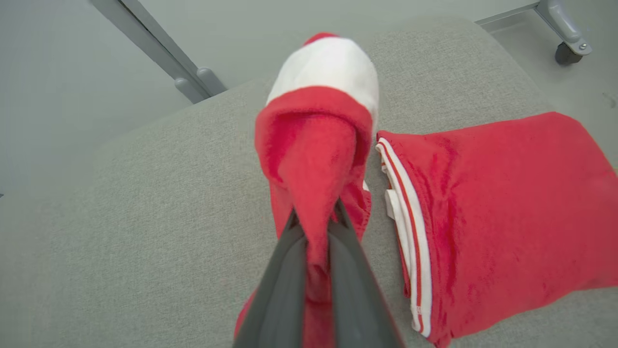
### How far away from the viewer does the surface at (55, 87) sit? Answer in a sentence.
The picture puts the surface at (55, 87) at a depth of 22.2 in.

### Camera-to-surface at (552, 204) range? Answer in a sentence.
Relative to the camera, the surface at (552, 204) sits at a depth of 7.5 in.

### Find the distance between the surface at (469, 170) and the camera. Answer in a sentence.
The camera sees the surface at (469, 170) at a depth of 8.4 in.

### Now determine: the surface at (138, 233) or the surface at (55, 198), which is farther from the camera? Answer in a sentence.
Measured from the camera, the farther of the surface at (138, 233) and the surface at (55, 198) is the surface at (55, 198).

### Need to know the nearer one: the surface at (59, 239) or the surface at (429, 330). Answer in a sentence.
Of the surface at (59, 239) and the surface at (429, 330), the one in front from the camera's view is the surface at (429, 330).

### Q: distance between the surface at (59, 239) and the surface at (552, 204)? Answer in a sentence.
The actual distance between the surface at (59, 239) and the surface at (552, 204) is close to 23.2 in.

